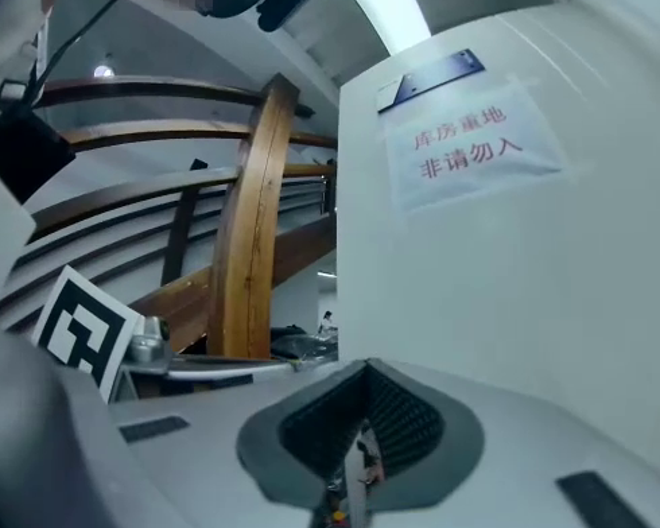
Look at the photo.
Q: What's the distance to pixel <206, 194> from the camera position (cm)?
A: About 180.4 centimetres.
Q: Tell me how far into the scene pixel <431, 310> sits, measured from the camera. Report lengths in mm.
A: Estimated at 279 millimetres.
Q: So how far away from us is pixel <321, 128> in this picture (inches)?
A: I'd say 43.9 inches.
